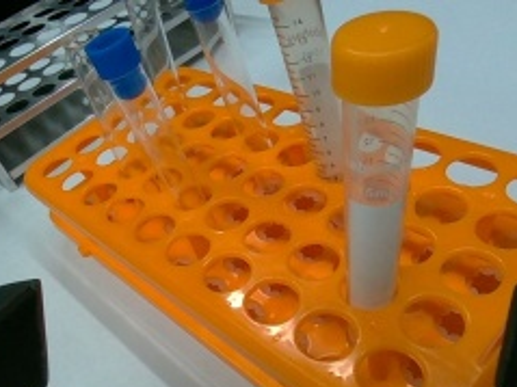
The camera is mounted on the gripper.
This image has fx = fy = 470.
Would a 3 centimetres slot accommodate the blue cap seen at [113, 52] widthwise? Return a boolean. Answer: True
